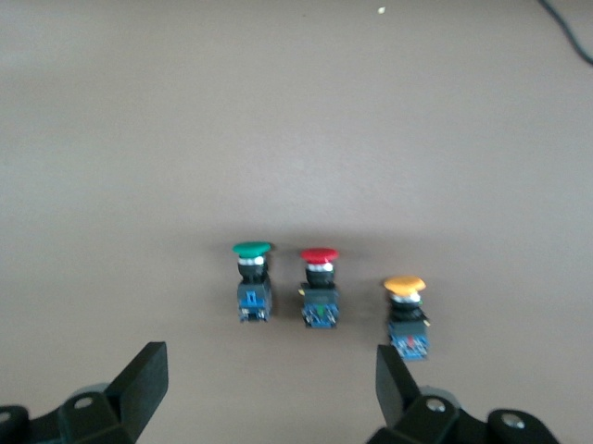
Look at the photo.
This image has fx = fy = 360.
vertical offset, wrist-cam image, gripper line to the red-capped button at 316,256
0.4 cm up.
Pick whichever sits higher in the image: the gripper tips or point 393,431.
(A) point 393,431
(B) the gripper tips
(B) the gripper tips
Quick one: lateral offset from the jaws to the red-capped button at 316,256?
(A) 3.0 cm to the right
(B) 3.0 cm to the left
(A) 3.0 cm to the right
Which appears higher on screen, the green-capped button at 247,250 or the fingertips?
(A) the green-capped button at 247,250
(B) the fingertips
(A) the green-capped button at 247,250
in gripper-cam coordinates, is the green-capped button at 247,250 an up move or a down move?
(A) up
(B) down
(A) up
